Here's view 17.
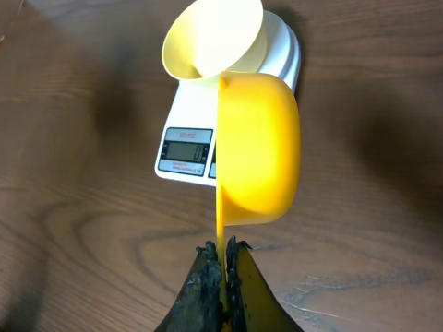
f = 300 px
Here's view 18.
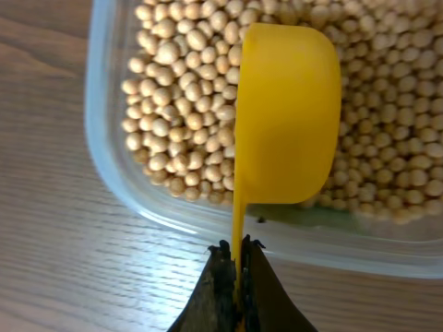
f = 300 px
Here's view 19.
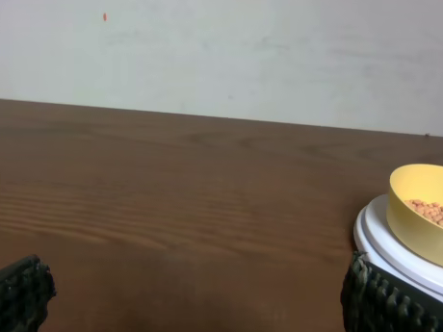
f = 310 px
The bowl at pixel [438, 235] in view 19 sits 10 inches from the camera.
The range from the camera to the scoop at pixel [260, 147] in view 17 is 4 inches.
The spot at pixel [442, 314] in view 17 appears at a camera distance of 8 inches.
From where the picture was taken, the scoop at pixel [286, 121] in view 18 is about 4 inches away.
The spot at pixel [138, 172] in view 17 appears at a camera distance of 16 inches.
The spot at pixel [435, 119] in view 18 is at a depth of 4 inches.
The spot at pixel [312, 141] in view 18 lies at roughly 4 inches from the camera.
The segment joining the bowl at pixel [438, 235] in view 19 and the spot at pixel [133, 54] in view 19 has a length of 20 inches.
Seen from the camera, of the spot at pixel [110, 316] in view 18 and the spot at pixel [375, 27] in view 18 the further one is the spot at pixel [110, 316] in view 18.
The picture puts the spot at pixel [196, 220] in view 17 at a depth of 13 inches.
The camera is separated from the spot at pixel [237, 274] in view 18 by 3 inches.
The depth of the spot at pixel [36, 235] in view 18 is 8 inches.
